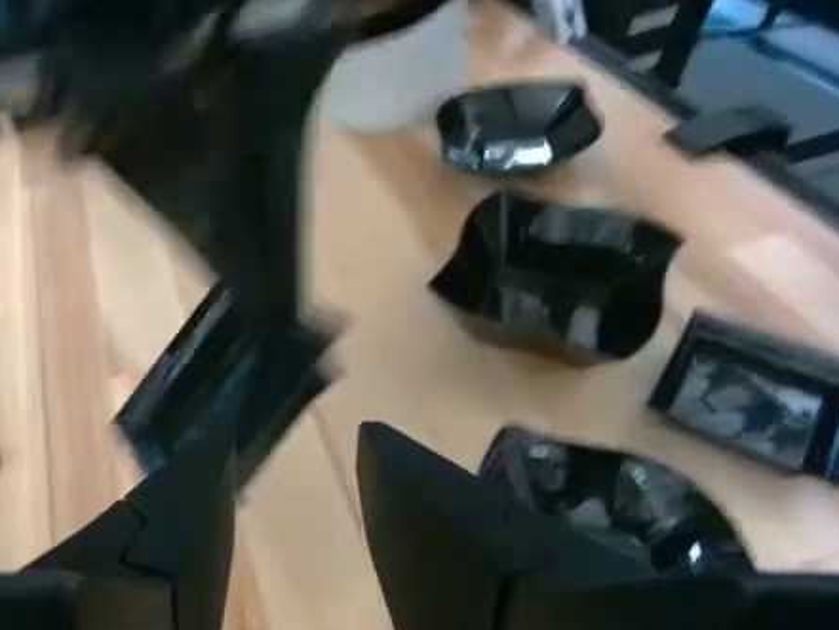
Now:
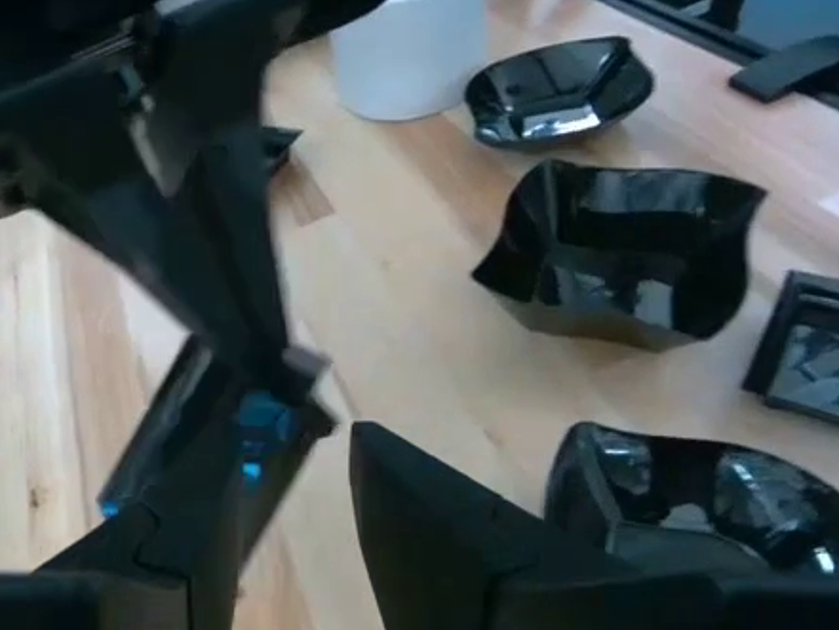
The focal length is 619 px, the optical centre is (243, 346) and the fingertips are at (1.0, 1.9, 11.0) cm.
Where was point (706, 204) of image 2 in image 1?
[634, 243]
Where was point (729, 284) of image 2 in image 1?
[646, 317]
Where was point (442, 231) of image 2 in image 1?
[404, 241]
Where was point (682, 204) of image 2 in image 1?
[613, 241]
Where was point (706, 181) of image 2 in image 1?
[636, 225]
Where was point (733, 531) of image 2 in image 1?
[625, 524]
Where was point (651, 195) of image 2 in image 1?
[589, 230]
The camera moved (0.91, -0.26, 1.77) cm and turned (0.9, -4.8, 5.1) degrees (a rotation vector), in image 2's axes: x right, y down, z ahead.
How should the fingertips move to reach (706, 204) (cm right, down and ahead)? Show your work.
In image 1: (634, 243)
Lens distortion: small
Without the rotation = (634, 243) rotated by (-0.9, 4.8, -5.1) degrees = (698, 209)
Shift in x = 698 - 706 = -8 px, too small to triangulate
Estimated depth ≈ 24.8 cm
Right of the camera ≈ 18.8 cm
Down from the camera ≈ -5.8 cm
From the fingertips = (right, down, depth) - fingertips = (18.8, -5.8, 24.8) - (1.0, 1.9, 11.0) = (17.8, -7.7, 13.8) cm
If I closed now, would that point be between the fingertips? no
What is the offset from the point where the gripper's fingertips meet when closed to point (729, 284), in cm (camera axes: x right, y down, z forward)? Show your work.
In image 1: (646, 317)
Lens distortion: small, but the shift is too small to rely on once the turn is undone
Estimated depth ≈ 21.8 cm
Right of the camera ≈ 17.4 cm
Down from the camera ≈ -2.2 cm
From the fingertips = (right, down, depth) - fingertips = (17.4, -2.2, 21.8) - (1.0, 1.9, 11.0) = (16.4, -4.1, 10.8) cm
If I closed now, would that point be between the fingertips? no
